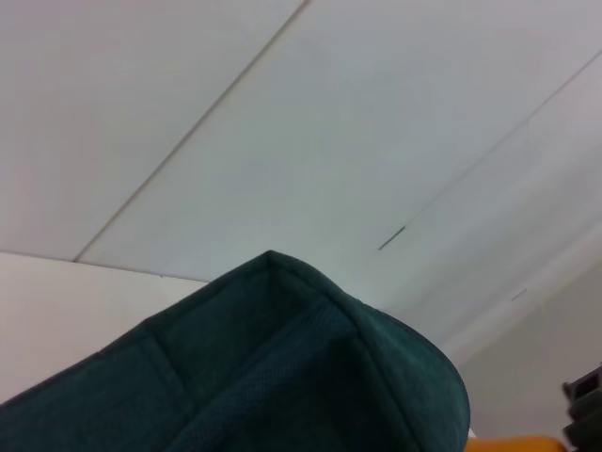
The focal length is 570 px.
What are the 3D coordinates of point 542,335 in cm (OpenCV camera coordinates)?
(68.8, 29.9, 161.3)

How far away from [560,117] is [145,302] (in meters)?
0.528

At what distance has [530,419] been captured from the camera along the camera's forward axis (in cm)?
160.4

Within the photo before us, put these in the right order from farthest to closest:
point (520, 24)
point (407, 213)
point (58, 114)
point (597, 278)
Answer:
1. point (597, 278)
2. point (407, 213)
3. point (520, 24)
4. point (58, 114)

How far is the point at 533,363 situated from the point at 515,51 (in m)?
1.301

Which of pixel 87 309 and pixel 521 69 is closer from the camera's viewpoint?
pixel 87 309

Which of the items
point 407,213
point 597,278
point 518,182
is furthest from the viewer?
point 597,278

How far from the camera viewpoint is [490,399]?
165.0cm

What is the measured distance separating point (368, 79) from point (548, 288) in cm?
122.4

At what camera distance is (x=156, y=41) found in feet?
1.069

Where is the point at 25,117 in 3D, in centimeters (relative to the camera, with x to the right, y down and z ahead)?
(-14.9, -6.2, 32.1)

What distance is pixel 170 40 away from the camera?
1.082 ft

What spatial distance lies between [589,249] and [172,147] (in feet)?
4.103

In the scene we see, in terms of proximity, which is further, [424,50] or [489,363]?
[489,363]

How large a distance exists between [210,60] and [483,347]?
1.486 m

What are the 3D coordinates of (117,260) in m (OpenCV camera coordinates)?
(-0.143, 0.026, 0.462)

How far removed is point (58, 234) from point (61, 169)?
0.062m

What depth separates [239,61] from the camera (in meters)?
0.367

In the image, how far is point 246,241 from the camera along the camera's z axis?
0.540 metres

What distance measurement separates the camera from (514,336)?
164.1 centimetres

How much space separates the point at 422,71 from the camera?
1.559ft

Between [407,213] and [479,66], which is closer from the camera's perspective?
[479,66]

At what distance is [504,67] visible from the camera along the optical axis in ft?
1.763
